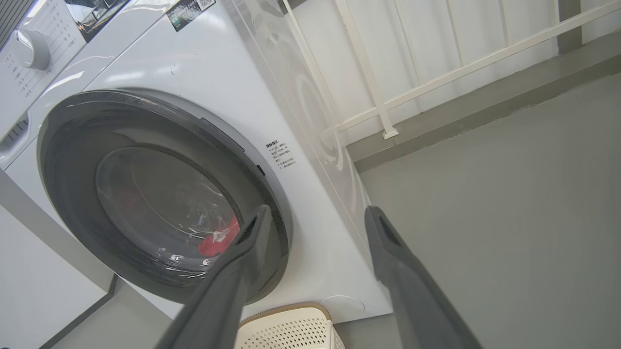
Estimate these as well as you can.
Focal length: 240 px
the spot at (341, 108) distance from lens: 114.0 cm.
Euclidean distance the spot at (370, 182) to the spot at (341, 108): 38.4 cm.
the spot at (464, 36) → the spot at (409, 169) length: 61.4 cm.
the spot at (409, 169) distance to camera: 94.0 cm.
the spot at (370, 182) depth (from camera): 101.2 cm.
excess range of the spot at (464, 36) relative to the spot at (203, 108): 62.8 cm.
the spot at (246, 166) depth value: 32.5 cm.
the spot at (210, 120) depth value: 32.6 cm.
